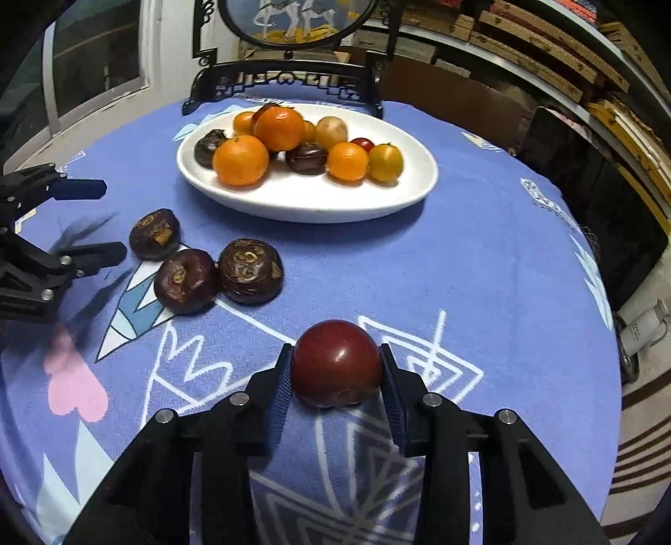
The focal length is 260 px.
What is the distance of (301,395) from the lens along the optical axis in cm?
10.5

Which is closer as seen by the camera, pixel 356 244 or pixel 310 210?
pixel 310 210

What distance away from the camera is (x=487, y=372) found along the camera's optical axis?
13.5 centimetres

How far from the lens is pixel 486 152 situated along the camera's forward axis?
40.2 centimetres

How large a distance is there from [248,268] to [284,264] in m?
0.034

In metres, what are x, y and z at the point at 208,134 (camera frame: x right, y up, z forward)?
(-0.122, 0.143, 0.192)

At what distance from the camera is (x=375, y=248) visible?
0.604 ft

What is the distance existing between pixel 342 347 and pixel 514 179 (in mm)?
415

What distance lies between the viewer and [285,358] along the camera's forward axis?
0.336ft

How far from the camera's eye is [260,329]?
0.443ft

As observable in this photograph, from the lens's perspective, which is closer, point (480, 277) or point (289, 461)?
point (289, 461)

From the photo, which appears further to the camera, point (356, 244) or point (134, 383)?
point (356, 244)

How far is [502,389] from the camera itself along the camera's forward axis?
0.128 meters

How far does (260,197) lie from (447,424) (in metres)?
0.195

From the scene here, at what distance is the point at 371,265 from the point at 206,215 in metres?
0.135

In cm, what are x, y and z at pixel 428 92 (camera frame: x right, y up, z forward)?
(39.5, 83.3, 83.3)

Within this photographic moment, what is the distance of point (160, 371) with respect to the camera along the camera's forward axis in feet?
0.357
